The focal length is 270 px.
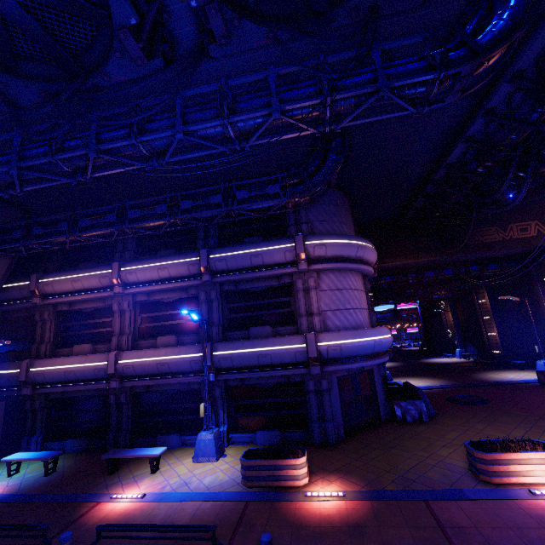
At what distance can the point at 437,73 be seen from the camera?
6.02 m

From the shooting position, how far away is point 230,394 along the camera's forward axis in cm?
1330

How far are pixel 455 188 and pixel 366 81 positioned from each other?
37.9 ft

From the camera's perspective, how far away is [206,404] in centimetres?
1204

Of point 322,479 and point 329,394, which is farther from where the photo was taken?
point 329,394

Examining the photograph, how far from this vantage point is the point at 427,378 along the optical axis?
23344mm

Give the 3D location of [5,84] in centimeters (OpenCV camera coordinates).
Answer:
(-670, -471, 684)

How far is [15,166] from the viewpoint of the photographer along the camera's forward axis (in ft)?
25.1

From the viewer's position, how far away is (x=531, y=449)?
8078mm

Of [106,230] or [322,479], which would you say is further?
[106,230]

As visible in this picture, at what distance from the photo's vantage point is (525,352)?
24125mm

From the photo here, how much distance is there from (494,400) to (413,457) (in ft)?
31.2

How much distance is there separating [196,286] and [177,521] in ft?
30.8

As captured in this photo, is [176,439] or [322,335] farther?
[176,439]

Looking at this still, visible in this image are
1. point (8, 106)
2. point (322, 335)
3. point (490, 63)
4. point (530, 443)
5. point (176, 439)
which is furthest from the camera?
point (176, 439)

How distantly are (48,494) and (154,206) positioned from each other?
1152 cm

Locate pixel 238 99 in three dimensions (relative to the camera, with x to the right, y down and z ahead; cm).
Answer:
(-92, -472, 742)

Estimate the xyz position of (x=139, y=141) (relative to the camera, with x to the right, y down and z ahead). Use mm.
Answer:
(-3561, -3493, 7281)

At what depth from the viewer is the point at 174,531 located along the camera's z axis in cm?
536

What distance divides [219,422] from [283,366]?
4.09 m

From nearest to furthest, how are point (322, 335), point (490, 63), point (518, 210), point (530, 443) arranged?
point (490, 63) < point (530, 443) < point (322, 335) < point (518, 210)

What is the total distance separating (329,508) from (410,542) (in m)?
2.10

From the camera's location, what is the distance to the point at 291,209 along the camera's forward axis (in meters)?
11.9
